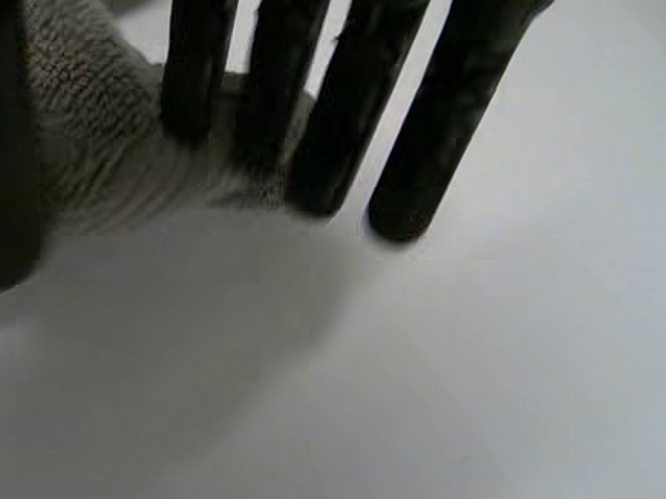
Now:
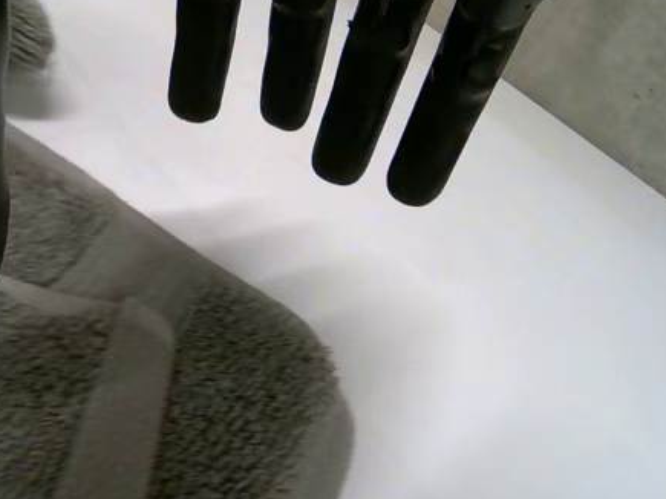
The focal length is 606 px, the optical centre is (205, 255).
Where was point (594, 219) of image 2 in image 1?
[653, 61]
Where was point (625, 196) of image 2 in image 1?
out of view
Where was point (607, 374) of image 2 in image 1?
[620, 222]
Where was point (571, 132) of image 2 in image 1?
out of view
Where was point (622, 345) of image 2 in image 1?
[645, 195]
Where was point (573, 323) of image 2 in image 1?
[598, 170]
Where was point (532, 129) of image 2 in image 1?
out of view
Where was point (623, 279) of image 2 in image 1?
out of view
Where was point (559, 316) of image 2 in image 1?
[584, 161]
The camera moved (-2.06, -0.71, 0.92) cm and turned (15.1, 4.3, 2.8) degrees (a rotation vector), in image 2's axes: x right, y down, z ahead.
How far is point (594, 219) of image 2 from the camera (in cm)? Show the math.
Same point in image 1: (653, 61)
Lens distortion: small
Without the rotation = (653, 61) rotated by (-15.1, -4.3, -2.8) degrees = (562, 214)
Disparity in x = 562 - 594 = -32 px
Pixels from centre = 562 - 205 = 357 px
Depth = (focal length * move right - pixels from centre * move ahead) / disparity = (606 * (-2.06) - 357 * 0.92) / (-32) = (-1248.36 - 328.44) / (-32) = -1576.8 / (-32) = 49.3 cm
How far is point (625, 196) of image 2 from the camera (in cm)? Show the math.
Same point in image 1: out of view, so can't triangulate
Depth ~ 53.7 cm
